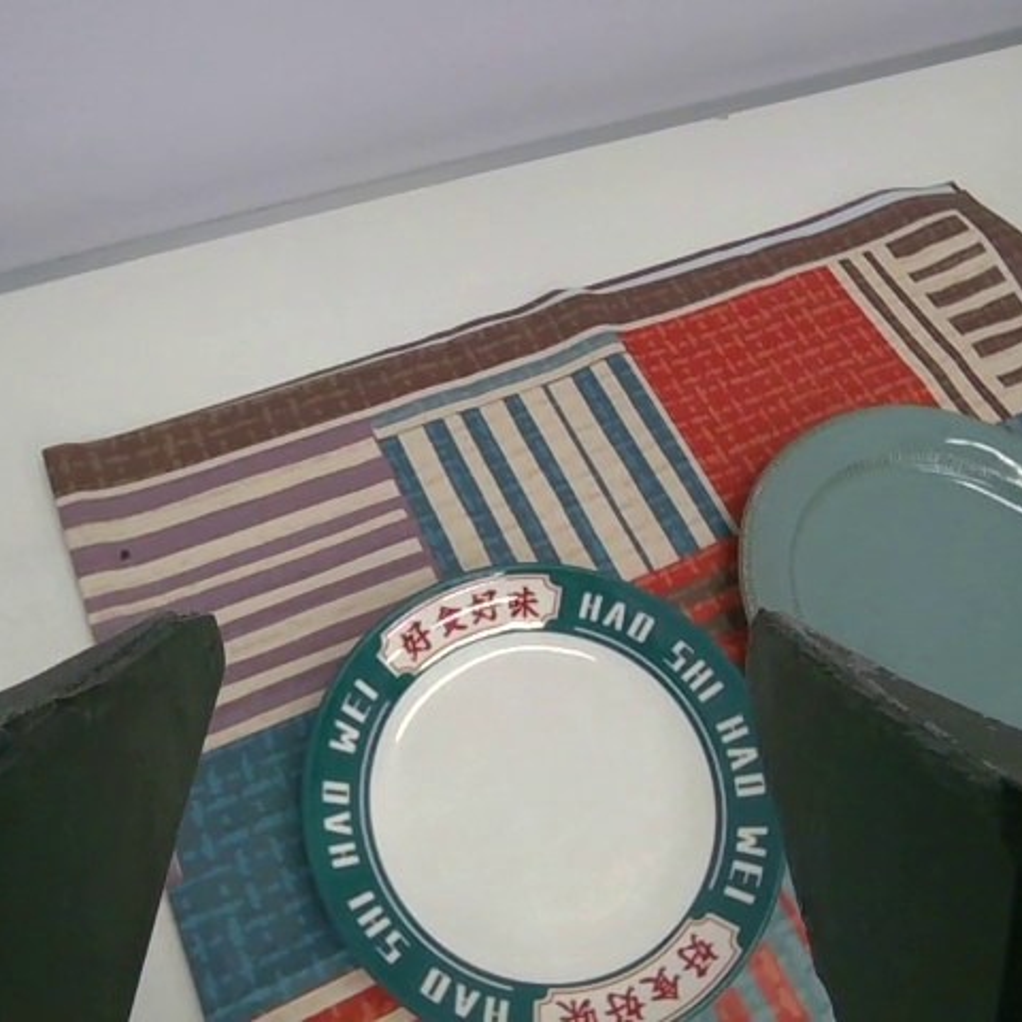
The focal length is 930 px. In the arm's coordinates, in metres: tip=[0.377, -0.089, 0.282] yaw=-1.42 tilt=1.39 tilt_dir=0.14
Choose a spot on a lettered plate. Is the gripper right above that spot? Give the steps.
Lettered plate: pixel (544, 831)
Spot straight below the gripper: (422, 875)
Error right in the picture ≈ 0.050 m
Error up in the picture ≈ 0.019 m
Picture right, in the arm's axes = (cos(yaw), sin(yaw)) = (cos(-1.42), sin(-1.42)) = (0.150, -0.989)
Picture up, in the arm's axes = (-sin(yaw), cos(yaw)) = (0.989, 0.150)
Move = error right × picture right + error up × picture up = 0.050 × (0.150, -0.989) + 0.019 × (0.989, 0.150) = (0.026, -0.047) m
New position = tip + move = (0.377, -0.089) + (0.026, -0.047) = (0.403, -0.136) m
Distance to move = √(0.026² + (-0.047)²) = 0.054 m
Lined up (within 0.02 m)? 0.054 ≥ 0.02, so no
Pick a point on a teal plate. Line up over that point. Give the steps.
Teal plate: pixel (940, 548)
Spot straight below the gripper: (422, 875)
Error right in the picture ≈ 0.257 m
Error up in the picture ≈ 0.163 m
Picture right, in the arm's axes = (cos(yaw), sin(yaw)) = (cos(-1.42), sin(-1.42)) = (0.150, -0.989)
Picture up, in the arm's axes = (-sin(yaw), cos(yaw)) = (0.989, 0.150)
Move = error right × picture right + error up × picture up = 0.257 × (0.150, -0.989) + 0.163 × (0.989, 0.150) = (0.200, -0.230) m
New position = tip + move = (0.377, -0.089) + (0.200, -0.230) = (0.577, -0.319) m
Distance to move = √(0.200² + (-0.230)²) = 0.305 m
Lined up before the move (within 0.02 m)? 0.305 ≥ 0.02, so no
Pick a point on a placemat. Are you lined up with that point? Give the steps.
Placemat: pixel (563, 435)
Spot straight below the gripper: (422, 875)
Error right in the picture ≈ 0.065 m
Error up in the picture ≈ 0.224 m
Picture right, in the arm's axes = (cos(yaw), sin(yaw)) = (cos(-1.42), sin(-1.42)) = (0.150, -0.989)
Picture up, in the arm's axes = (-sin(yaw), cos(yaw)) = (0.989, 0.150)
Move = error right × picture right + error up × picture up = 0.065 × (0.150, -0.989) + 0.224 × (0.989, 0.150) = (0.231, -0.031) m
New position = tip + move = (0.377, -0.089) + (0.231, -0.031) = (0.608, -0.120) m
Distance to move = √(0.231² + (-0.031)²) = 0.233 m
Lined up (within 0.02 m)? 0.233 ≥ 0.02, so no
